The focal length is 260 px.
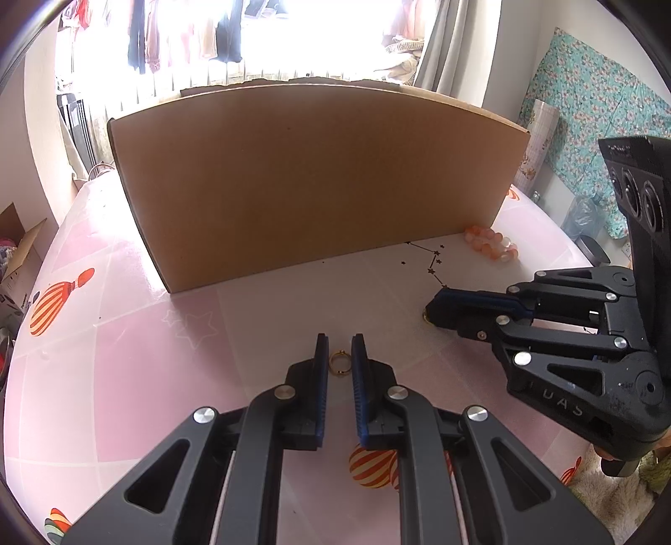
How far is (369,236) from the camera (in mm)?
175

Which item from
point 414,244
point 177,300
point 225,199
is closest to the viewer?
point 225,199

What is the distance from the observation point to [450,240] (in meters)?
0.206

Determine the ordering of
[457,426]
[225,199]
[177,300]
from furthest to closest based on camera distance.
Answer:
[177,300], [225,199], [457,426]

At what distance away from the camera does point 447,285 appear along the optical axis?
16.9cm

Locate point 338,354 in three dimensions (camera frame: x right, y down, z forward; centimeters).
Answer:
(0.2, 3.6, 12.7)

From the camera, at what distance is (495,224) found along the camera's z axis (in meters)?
0.242

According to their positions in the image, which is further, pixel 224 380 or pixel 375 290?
pixel 375 290

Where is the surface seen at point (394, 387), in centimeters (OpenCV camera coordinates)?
(2.0, 3.5, 8.0)

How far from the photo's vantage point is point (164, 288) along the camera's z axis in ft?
0.478

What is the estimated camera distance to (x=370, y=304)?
153 millimetres

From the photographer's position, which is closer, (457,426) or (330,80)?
(457,426)

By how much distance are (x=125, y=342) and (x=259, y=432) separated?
12.0cm

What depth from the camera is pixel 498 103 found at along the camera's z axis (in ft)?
3.399

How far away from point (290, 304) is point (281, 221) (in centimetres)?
4.7

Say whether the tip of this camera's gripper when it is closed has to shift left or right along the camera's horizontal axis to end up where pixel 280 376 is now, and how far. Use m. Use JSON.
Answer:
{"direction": "left", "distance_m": 0.026}

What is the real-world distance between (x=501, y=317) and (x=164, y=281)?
18.9cm

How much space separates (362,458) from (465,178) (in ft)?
0.624

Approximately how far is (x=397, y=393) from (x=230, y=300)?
0.361 feet

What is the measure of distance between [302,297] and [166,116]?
0.121 metres

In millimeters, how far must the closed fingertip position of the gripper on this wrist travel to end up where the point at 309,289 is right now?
43

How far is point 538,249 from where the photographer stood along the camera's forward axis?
222mm

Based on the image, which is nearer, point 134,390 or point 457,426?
point 457,426

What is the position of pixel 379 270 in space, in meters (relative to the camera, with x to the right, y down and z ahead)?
(0.030, -0.009, 0.173)

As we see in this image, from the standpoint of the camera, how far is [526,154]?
1.157 metres

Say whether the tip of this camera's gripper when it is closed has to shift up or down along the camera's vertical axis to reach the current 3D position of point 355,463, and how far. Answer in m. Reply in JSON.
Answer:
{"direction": "down", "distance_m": 0.042}

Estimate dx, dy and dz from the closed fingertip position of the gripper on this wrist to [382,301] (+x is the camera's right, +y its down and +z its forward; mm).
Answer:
(29, -24, 24)
